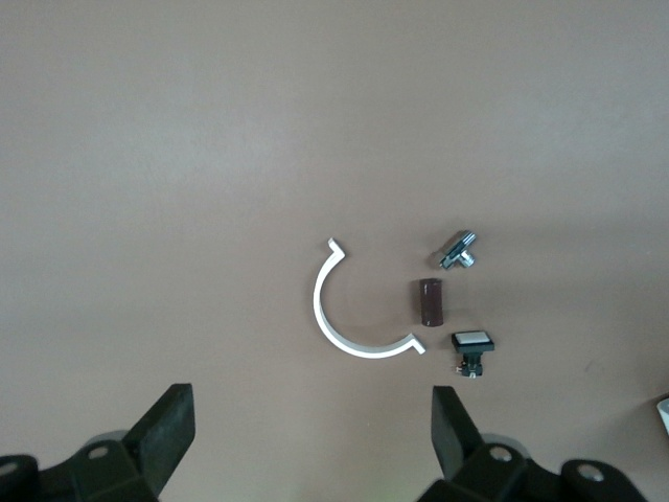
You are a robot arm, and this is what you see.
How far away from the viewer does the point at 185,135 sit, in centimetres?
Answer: 53.5 cm
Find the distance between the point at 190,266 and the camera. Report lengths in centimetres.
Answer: 56.6 cm
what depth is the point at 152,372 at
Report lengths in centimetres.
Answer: 59.5 cm
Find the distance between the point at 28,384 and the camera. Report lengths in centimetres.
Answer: 60.0 cm
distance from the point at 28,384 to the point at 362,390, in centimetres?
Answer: 49.8 cm
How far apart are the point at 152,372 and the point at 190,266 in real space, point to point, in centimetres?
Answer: 17.5 cm
